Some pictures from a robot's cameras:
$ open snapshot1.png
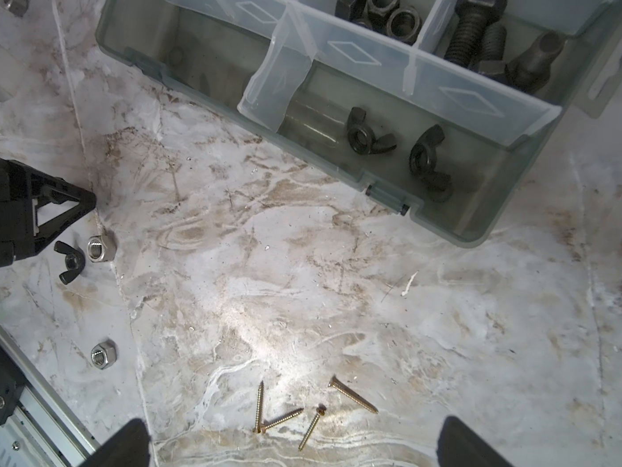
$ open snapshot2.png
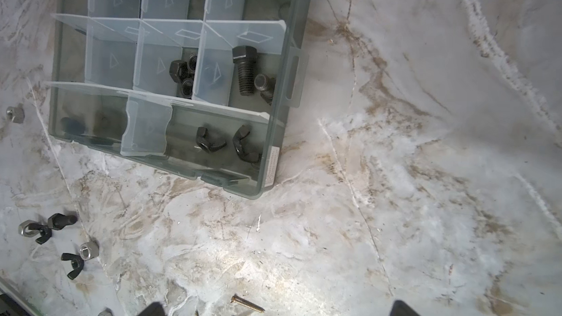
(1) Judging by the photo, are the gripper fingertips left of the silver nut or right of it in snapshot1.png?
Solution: right
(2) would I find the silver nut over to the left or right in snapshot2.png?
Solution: left
